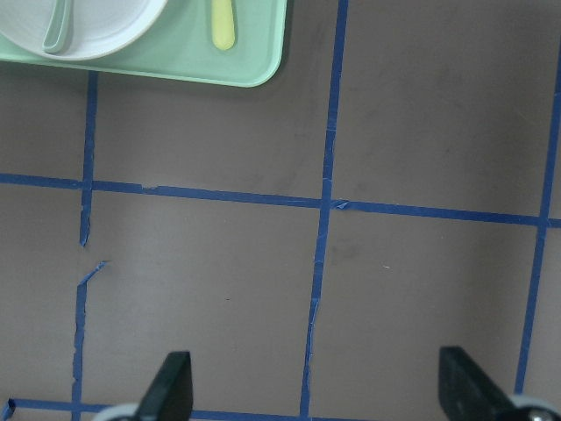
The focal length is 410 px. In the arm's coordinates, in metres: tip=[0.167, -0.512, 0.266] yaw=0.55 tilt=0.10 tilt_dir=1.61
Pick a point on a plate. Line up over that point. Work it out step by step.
Plate: pixel (106, 25)
Going straight down, the gripper lands at: (284, 261)
Gap right in the image: about -0.170 m
Gap up in the image: about 0.240 m
Image right, in the arm's axes = (cos(yaw), sin(yaw)) = (cos(0.55), sin(0.55)) = (0.853, 0.523)
Image up, in the arm's axes = (-sin(yaw), cos(yaw)) = (-0.523, 0.853)
Move = gap right * image right + gap up * image up = -0.170 * (0.853, 0.523) + 0.240 * (-0.523, 0.853) = (-0.271, 0.116) m
New position = tip + move = (0.167, -0.512) + (-0.271, 0.116) = (-0.104, -0.396) m
Length of the move = sqrt((-0.271)^2 + 0.116^2) = 0.295 m
Lined up before the move (within 0.02 m)? 0.295 >= 0.02, so no
